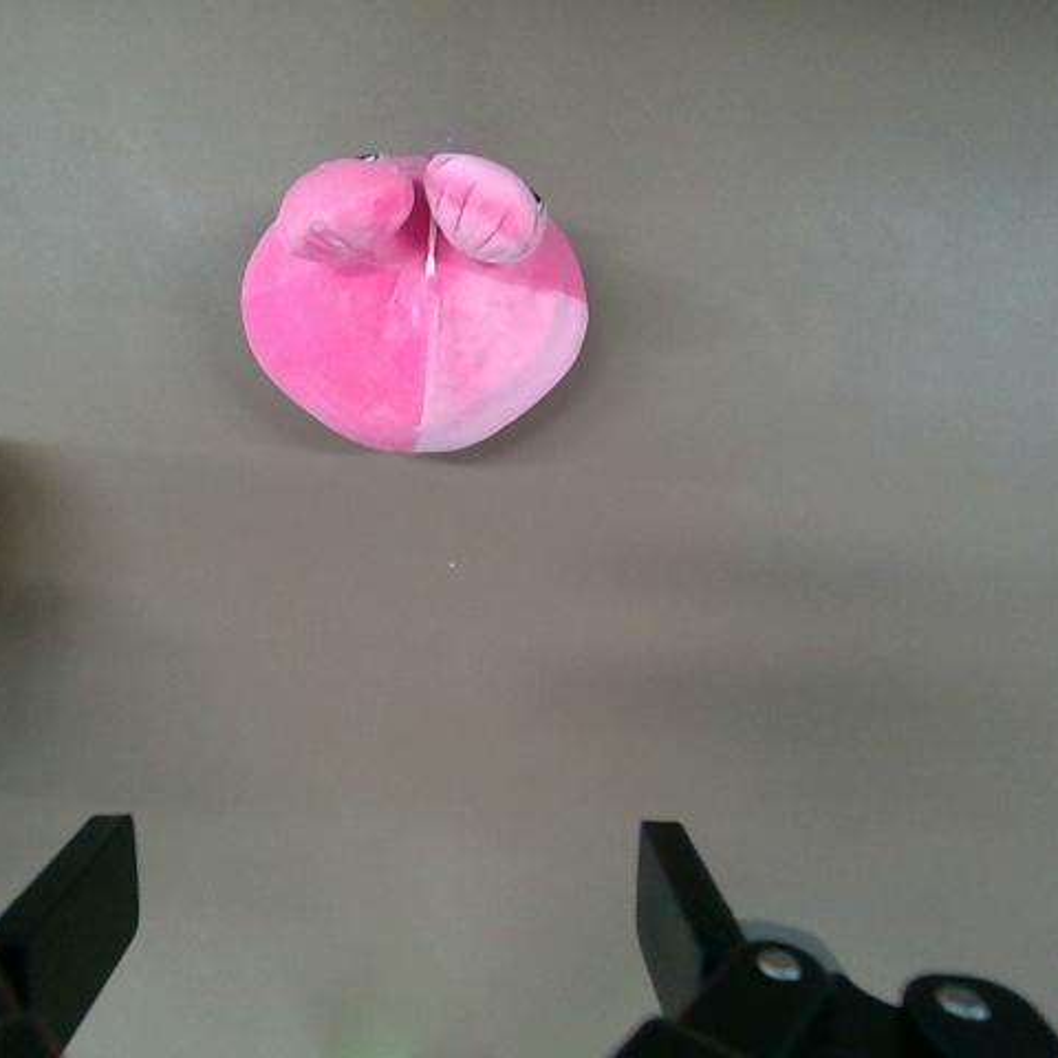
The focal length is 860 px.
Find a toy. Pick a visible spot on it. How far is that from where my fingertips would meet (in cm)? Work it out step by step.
Where the fingertips would meet: pixel (396, 843), depth: about 16.4 cm
Toy: pixel (415, 309), depth: about 39.3 cm
Ahead = object depth - fingertip depth = 39.3 - 16.4 = 22.9 cm
Right of the fingertips: about -0.7 cm
Down from the fingertips: about -16.2 cm
Straight-line distance = sqrt(ahead^2 + right^2 + down^2) = sqrt(22.9^2 + (-0.7)^2 + (-16.2)^2) = 28.1 cm
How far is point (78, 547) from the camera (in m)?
0.573
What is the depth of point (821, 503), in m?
0.554
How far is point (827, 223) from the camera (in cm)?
51.7
